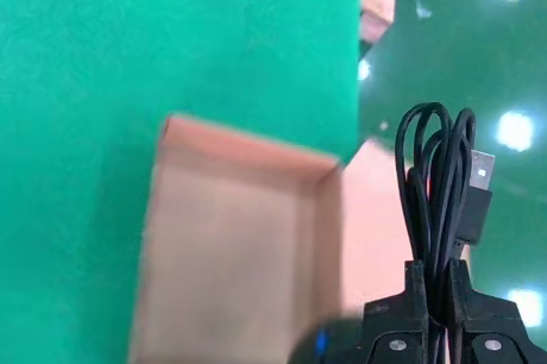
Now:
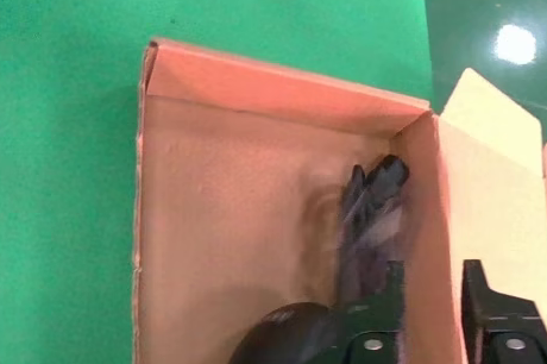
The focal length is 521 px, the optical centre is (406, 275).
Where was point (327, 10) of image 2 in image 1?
[285, 98]
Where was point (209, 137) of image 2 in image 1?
[197, 172]
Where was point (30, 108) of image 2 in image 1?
[92, 147]
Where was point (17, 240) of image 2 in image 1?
[75, 221]
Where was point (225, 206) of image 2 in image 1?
[201, 214]
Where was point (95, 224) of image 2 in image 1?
[121, 216]
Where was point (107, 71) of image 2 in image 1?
[139, 129]
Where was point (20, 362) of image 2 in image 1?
[68, 289]
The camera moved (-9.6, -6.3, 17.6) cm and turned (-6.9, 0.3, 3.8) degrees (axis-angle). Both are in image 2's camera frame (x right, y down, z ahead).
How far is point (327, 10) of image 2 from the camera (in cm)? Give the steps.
In image 1: (285, 98)
Lens distortion: small
Without the rotation = (285, 98) rotated by (6.9, -0.3, -3.8) degrees = (262, 34)
Shift in x = 262 - 327 = -65 px
Pixels from centre = 262 - 406 = -144 px
Depth = (focal length * move right - pixels from centre * move ahead) / shift = (521 * (-9.6) - (-144) * 17.6) / (-65) = (-5001.6 - (-2534.4)) / (-65) = -2467.2 / (-65) = 38.0 cm
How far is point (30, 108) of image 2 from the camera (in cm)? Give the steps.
In image 1: (92, 147)
Lens distortion: small
Without the rotation = (92, 147) rotated by (6.9, -0.3, -3.8) degrees = (67, 100)
Shift in x = 67 - 30 = 37 px
Pixels from centre = 67 - 406 = -339 px
Depth = (focal length * move right - pixels from centre * move ahead) / shift = (521 * (-9.6) - (-339) * 17.6) / 37 = (-5001.6 - (-5966.4)) / 37 = 964.8 / 37 = 26.1 cm
